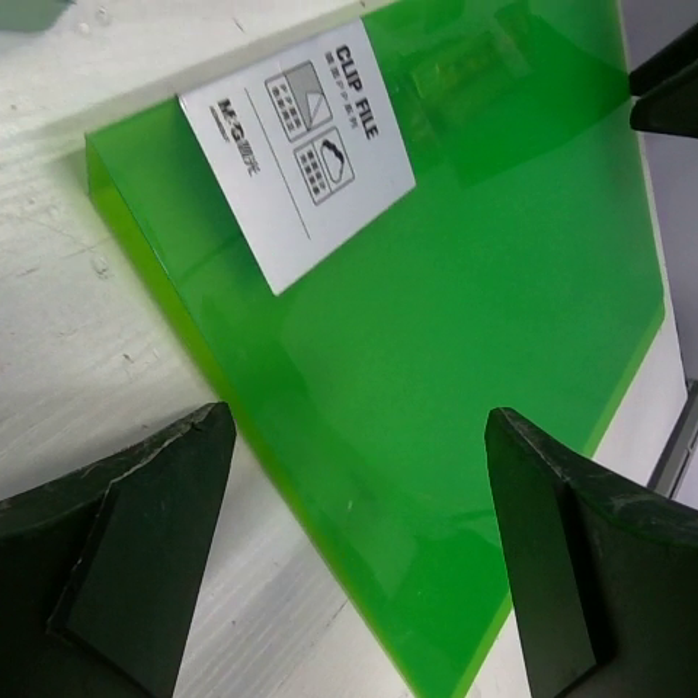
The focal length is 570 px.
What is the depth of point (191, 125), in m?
0.134
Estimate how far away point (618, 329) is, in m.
0.348
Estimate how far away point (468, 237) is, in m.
0.233
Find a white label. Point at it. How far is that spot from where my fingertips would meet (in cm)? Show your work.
Where the fingertips would meet: pixel (356, 419), depth ≈ 14.9 cm
White label: pixel (298, 137), depth ≈ 15.1 cm
Ahead = object depth - fingertip depth = 15.1 - 14.9 = 0.2 cm
Right of the fingertips ≈ -1.6 cm
Down from the fingertips ≈ -7.4 cm
Straight-line distance = sqrt(ahead^2 + right^2 + down^2) = sqrt(0.2^2 + (-1.6)^2 + (-7.4)^2) = 7.6 cm
